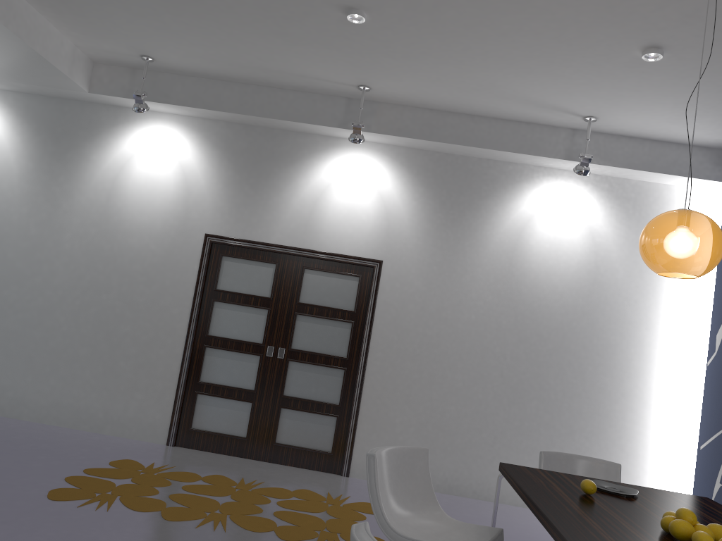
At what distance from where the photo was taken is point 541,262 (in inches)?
234

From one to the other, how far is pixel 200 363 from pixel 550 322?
132 inches

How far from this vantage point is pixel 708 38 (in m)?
3.89

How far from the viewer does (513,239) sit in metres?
5.99

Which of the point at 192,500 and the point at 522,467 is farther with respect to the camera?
the point at 192,500

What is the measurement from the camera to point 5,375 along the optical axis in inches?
239

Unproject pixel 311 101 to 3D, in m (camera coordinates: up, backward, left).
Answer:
(1.60, -5.90, 0.46)

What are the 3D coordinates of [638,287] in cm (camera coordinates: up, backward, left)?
(-16, -589, -261)

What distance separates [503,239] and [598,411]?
183cm

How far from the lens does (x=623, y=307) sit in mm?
5876

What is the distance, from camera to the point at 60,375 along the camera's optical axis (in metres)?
6.05

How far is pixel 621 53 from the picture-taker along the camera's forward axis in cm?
424

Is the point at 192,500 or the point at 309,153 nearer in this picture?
the point at 192,500

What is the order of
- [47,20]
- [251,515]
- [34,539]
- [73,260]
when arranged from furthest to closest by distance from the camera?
1. [73,260]
2. [47,20]
3. [251,515]
4. [34,539]

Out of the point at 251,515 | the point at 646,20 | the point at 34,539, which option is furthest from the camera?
the point at 251,515

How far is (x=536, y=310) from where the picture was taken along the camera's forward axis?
19.4 ft

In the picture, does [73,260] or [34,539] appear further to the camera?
[73,260]

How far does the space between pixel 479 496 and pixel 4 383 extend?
467cm

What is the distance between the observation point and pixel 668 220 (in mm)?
2814

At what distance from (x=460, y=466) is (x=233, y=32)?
425 cm

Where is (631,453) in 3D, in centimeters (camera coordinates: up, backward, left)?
(-168, -574, -248)

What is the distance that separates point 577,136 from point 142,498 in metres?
4.71

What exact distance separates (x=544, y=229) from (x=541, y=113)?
1115 millimetres
